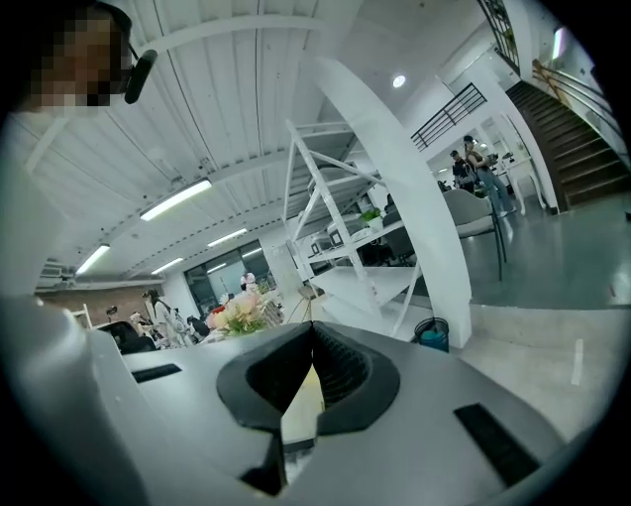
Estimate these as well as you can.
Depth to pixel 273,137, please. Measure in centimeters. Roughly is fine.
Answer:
185 cm
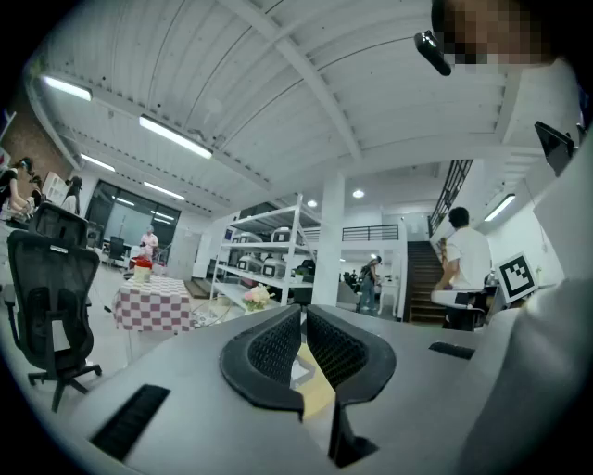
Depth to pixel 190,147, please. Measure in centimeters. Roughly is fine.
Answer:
143 cm
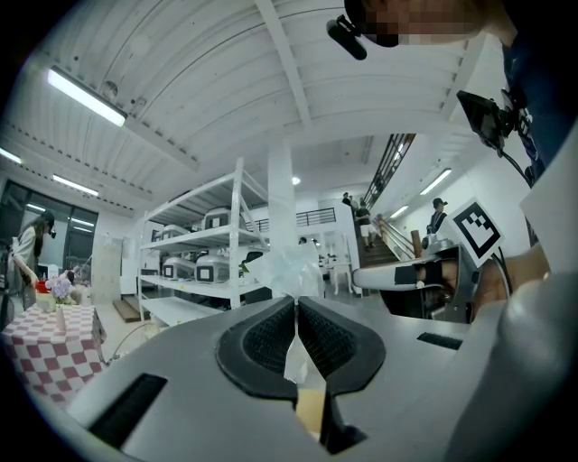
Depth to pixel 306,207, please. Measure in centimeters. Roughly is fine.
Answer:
722 cm
